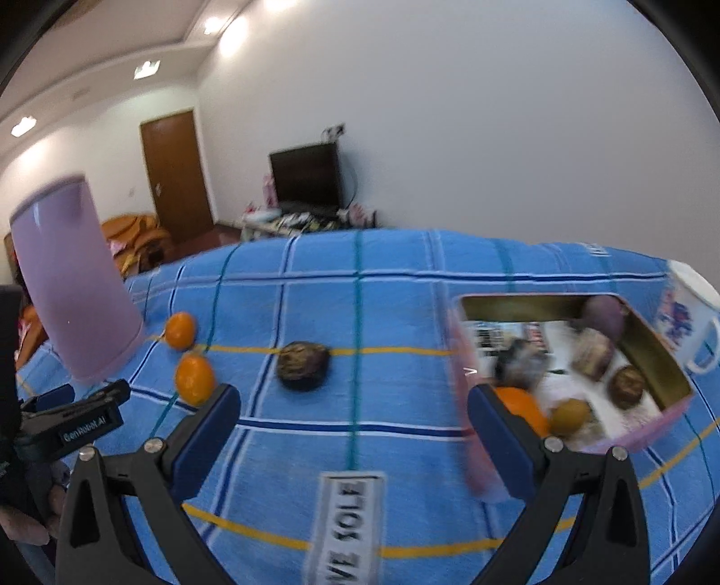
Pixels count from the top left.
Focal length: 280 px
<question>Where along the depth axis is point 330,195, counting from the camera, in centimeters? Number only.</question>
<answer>164.3</answer>
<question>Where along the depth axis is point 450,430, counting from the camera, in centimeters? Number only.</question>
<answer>16.1</answer>
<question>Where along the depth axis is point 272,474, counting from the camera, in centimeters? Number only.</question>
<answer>14.3</answer>
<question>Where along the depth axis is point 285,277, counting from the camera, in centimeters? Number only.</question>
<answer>28.2</answer>
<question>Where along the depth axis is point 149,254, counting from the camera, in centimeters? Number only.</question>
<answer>247.9</answer>
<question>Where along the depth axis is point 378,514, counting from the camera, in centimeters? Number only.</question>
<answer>11.7</answer>
